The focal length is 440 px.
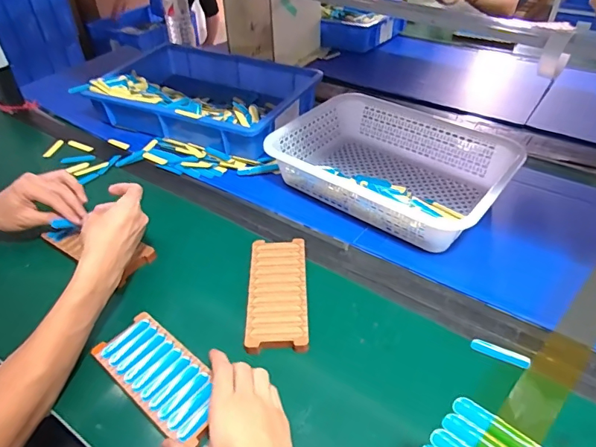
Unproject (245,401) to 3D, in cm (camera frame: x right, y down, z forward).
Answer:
(-4.9, 16.5, 40.7)

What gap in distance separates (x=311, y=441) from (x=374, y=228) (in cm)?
32.9

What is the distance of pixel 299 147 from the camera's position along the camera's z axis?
30.92 inches

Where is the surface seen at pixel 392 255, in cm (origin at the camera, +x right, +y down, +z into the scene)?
(13.6, 4.5, 62.5)

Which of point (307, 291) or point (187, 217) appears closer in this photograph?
point (307, 291)

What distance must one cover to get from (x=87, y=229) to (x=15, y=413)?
207mm

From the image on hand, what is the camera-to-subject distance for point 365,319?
54.2 cm

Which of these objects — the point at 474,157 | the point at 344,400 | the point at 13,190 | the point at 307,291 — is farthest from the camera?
the point at 474,157

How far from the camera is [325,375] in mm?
492

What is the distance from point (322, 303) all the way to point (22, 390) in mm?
330

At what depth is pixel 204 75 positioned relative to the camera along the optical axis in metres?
1.077

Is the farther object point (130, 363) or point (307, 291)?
point (307, 291)

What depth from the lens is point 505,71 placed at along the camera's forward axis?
3.787 ft

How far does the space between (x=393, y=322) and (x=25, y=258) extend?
537 mm

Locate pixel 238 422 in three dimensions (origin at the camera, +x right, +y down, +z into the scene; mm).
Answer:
(-52, 174, 383)

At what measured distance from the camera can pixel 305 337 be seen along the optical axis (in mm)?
512

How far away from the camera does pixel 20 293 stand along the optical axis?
0.662 metres

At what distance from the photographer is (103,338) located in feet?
1.745

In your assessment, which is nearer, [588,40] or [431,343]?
[431,343]

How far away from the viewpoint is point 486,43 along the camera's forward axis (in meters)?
1.290

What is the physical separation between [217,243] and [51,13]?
2280mm

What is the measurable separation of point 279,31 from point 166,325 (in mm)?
774

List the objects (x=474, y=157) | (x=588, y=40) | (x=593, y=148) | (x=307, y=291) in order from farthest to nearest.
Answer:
(x=588, y=40), (x=593, y=148), (x=474, y=157), (x=307, y=291)
